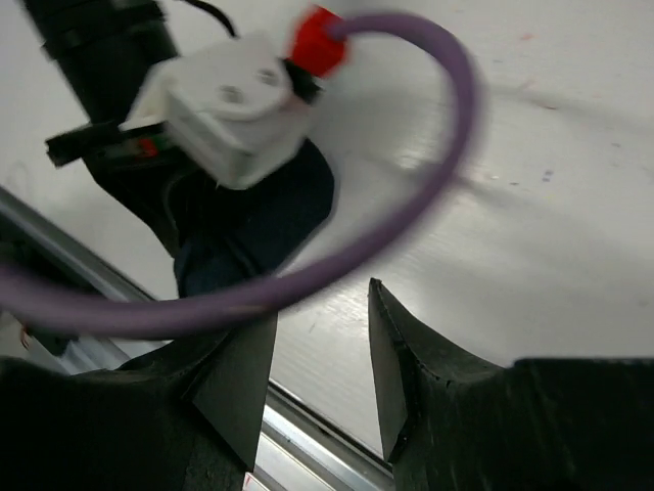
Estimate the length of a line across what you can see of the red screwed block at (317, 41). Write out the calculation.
Physical span ≈ 1.9 cm
Opposite edges: (299, 30), (344, 57)
Span in the image = sqrt((344 - 299)^2 + (57 - 30)^2) = 52 px
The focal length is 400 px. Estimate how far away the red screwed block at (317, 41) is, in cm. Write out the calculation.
Depth = focal length * physical span / span in the image = 400 * 1.9 / 52 = 14.6 cm
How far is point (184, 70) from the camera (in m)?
0.140
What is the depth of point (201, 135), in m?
0.145
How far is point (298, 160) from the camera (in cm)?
26.7
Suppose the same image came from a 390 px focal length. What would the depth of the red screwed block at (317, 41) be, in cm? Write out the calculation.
Depth = focal length * physical span / span in the image = 390 * 1.9 / 52 = 14.2 cm
